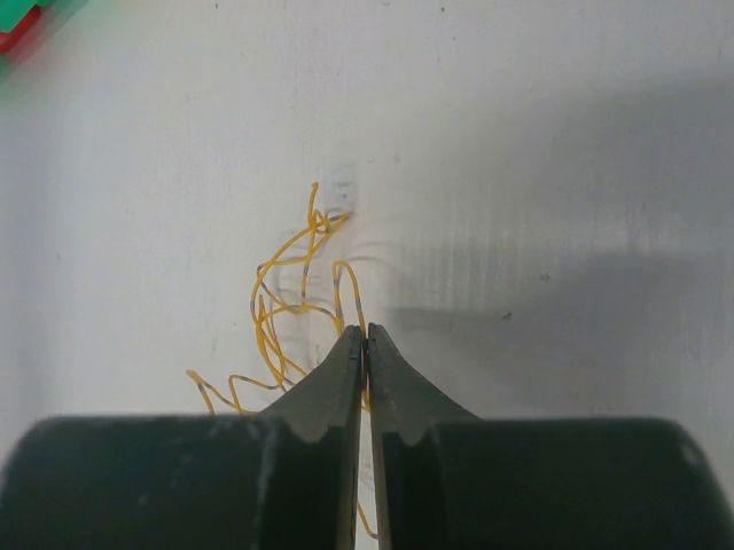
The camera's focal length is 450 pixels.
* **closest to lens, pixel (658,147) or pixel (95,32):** pixel (658,147)
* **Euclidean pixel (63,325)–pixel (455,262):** 0.369 m
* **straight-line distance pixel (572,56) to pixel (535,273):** 0.061 m
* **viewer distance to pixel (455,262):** 0.148 m
